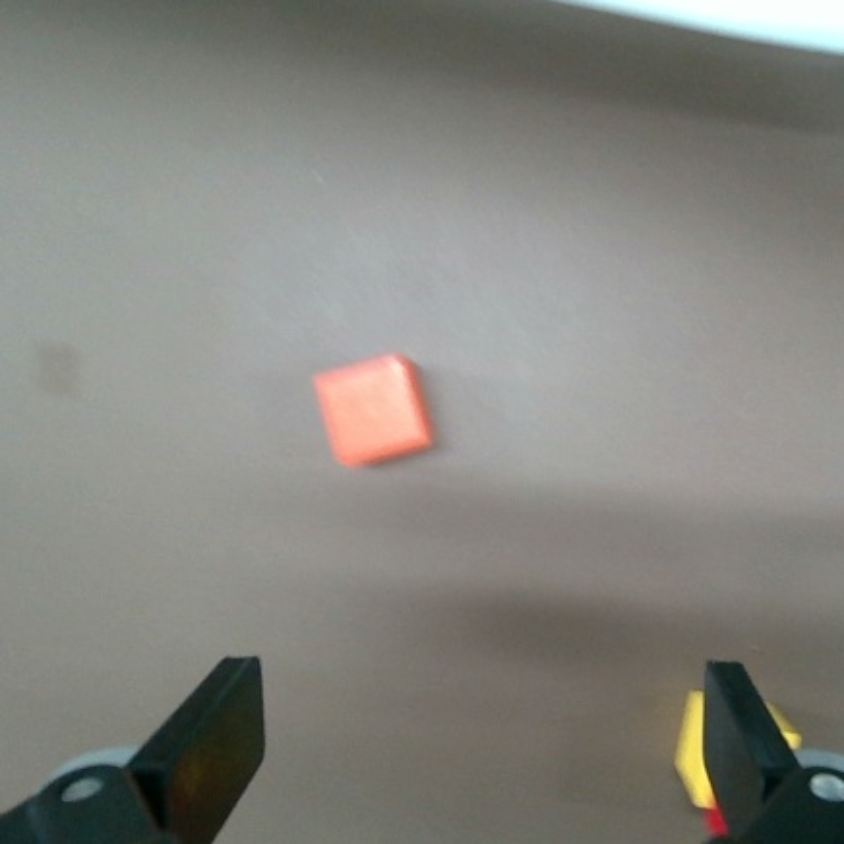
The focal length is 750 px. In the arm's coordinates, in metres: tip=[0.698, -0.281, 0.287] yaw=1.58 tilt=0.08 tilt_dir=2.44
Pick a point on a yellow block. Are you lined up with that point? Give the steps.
Yellow block: pixel (688, 761)
Going straight down, the gripper lands at: (492, 482)
Error right in the picture ≈ 0.115 m
Error up in the picture ≈ -0.173 m
Picture right, in the arm's axes = (cos(yaw), sin(yaw)) = (cos(1.58), sin(1.58)) = (-0.009, 1.000)
Picture up, in the arm's axes = (-sin(yaw), cos(yaw)) = (-1.000, -0.009)
Move = error right × picture right + error up × picture up = 0.115 × (-0.009, 1.000) + (-0.173) × (-1.000, -0.009) = (0.172, 0.117) m
Goal = tip + move = (0.698, -0.281) + (0.172, 0.117) = (0.870, -0.164) m
Length of the move = √(0.172² + 0.117²) = 0.208 m
Lined up (within 0.02 m)? 0.208 ≥ 0.02, so no
